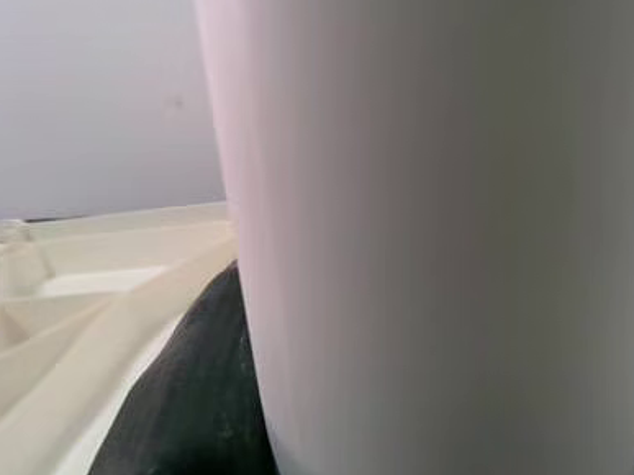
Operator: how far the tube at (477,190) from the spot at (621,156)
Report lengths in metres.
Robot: 0.012 m
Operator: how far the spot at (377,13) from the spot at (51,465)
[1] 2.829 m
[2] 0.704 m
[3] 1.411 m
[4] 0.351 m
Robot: 4
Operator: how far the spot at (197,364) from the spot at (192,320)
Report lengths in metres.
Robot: 0.008 m
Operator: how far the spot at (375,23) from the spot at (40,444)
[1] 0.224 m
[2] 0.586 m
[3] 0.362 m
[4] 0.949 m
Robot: 3
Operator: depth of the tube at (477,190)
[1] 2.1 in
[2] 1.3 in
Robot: 1
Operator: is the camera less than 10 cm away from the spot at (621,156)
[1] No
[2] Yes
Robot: 2
